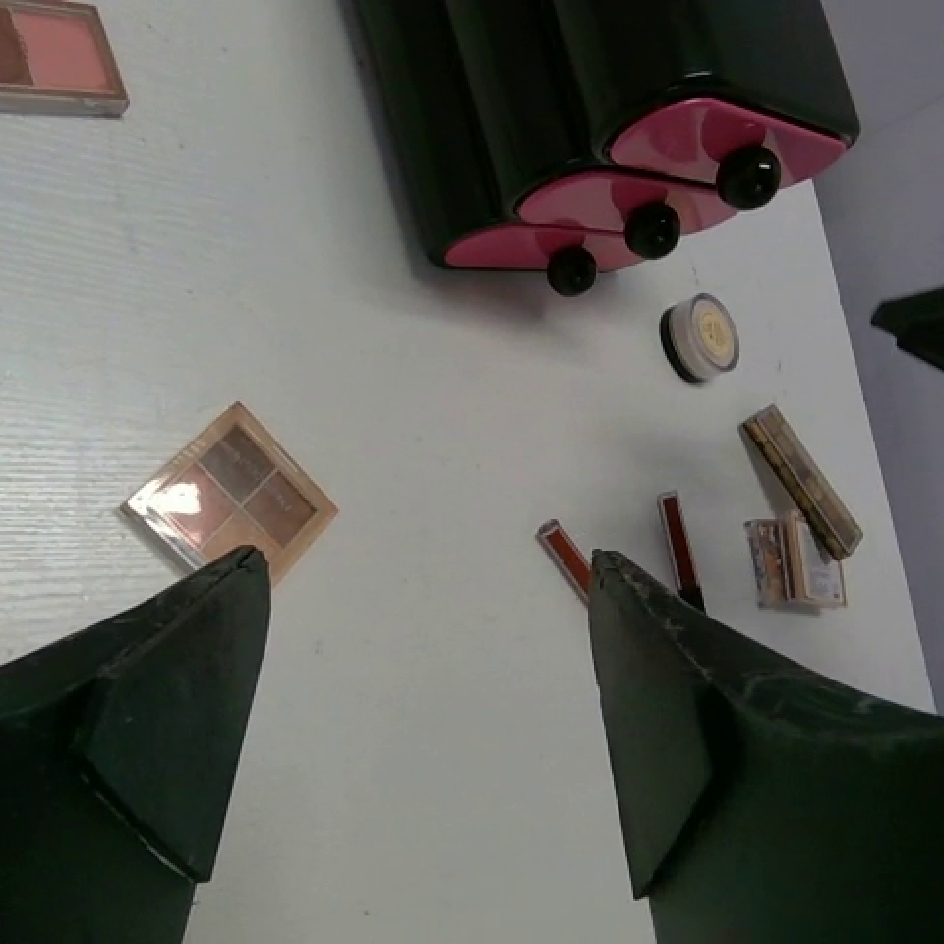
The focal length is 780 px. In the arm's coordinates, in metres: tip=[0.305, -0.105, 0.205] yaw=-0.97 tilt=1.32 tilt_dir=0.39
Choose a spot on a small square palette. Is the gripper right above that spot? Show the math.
Small square palette: at (235, 490)
Spot straight below the gripper: (114, 660)
Error right in the picture: about 0.036 m
Error up in the picture: about 0.074 m
Picture right, in the arm's axes = (cos(yaw), sin(yaw)) = (cos(-0.97), sin(-0.97)) = (0.565, -0.825)
Picture up, in the arm's axes = (-sin(yaw), cos(yaw)) = (0.825, 0.565)
Move = error right * picture right + error up * picture up = 0.036 * (0.565, -0.825) + 0.074 * (0.825, 0.565) = (0.081, 0.012) m
Goal = tip + move = (0.305, -0.105) + (0.081, 0.012) = (0.386, -0.093) m
Length of the move = sqrt(0.081^2 + 0.012^2) = 0.082 m
Lined up (within 0.02 m)? 0.082 >= 0.02, so no
